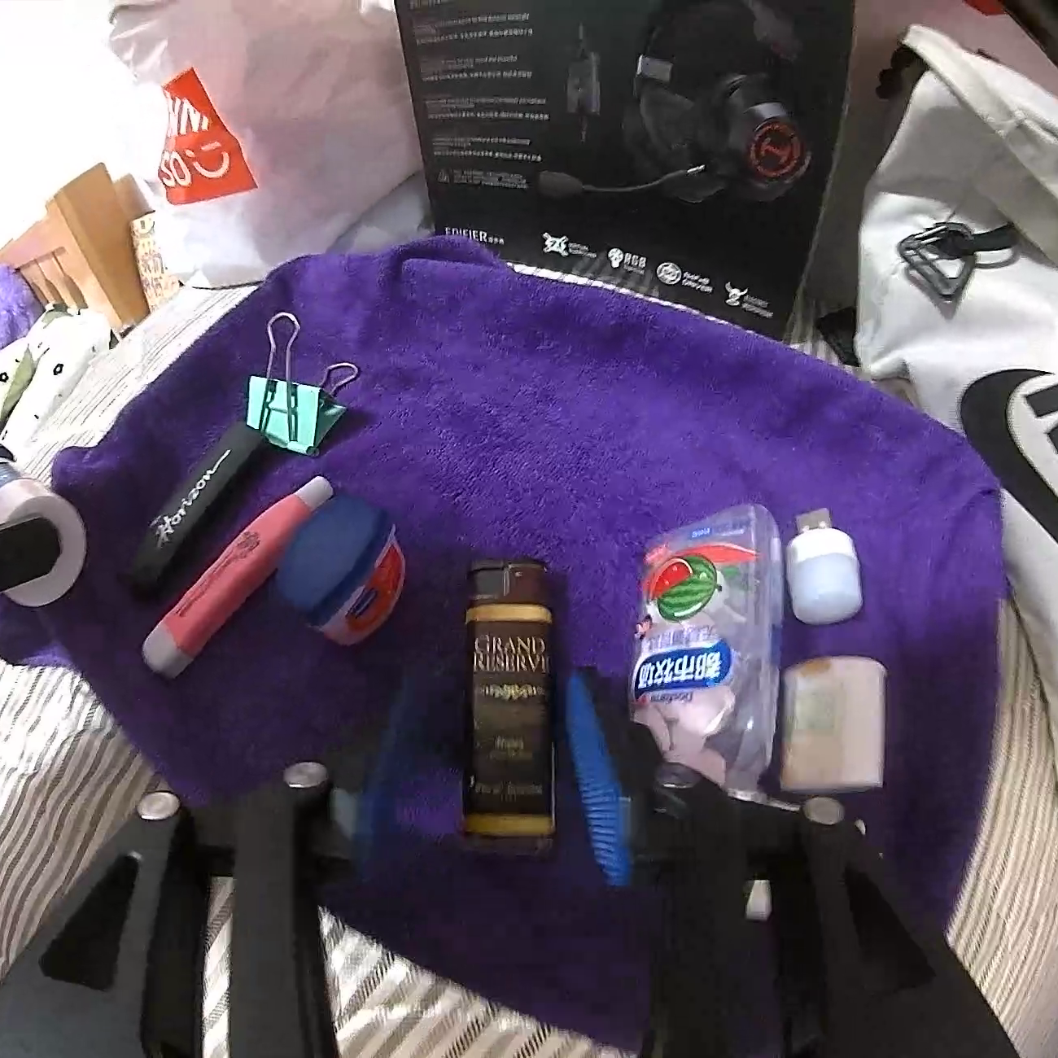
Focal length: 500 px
From the camera's point of view, is the purple towel at x=563, y=424 or the brown Grand Reserve lighter farther away?
[A] the brown Grand Reserve lighter [B] the purple towel
B
How far apart are the purple towel at x=563, y=424 and the brown Grand Reserve lighter at x=509, y=618 in real space, point to point?
[A] 6 in [B] 3 in
B
I want to know how far the small blue-lidded jar is from the camera.
[A] 5 in [B] 8 in
A
